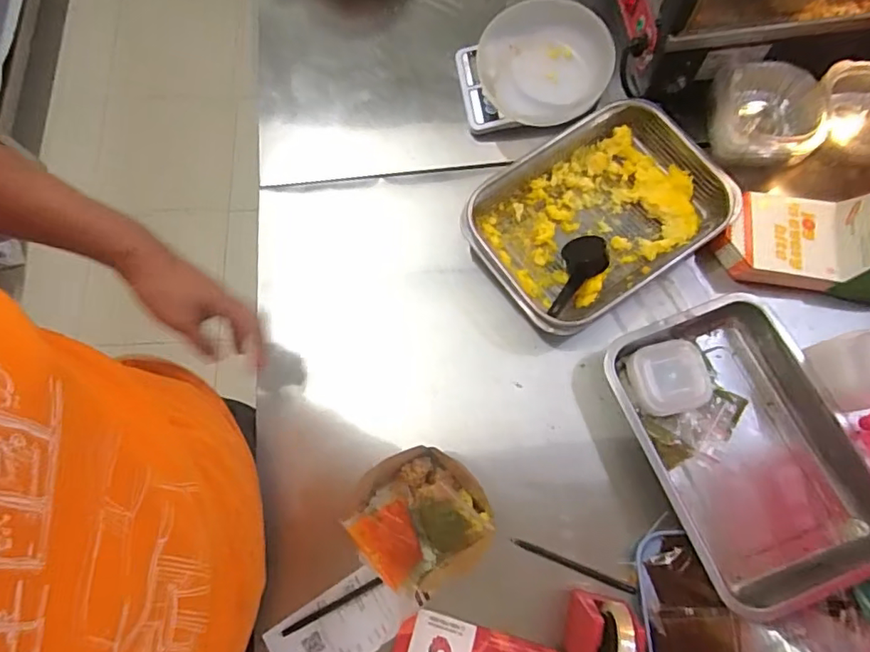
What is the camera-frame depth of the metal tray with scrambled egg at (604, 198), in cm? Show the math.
Edges: (498, 282), (696, 145)
True size across the line of sight ≈ 30.6 cm
Apparent size = √((696 − 498)² + (282 − 145)²) = 241 px
Focal length ≈ 550 px
Depth = focal length × true size ÷ apparent size = 550 × 30.6 ÷ 241 = 69.8 cm
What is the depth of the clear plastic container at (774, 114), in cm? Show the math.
Edges: (708, 114), (827, 114)
True size across the line of sight ≈ 15.3 cm
Apparent size = 827 − 708 = 119 px
Depth = focal length × true size ÷ apparent size = 550 × 15.3 ÷ 119 = 70.7 cm
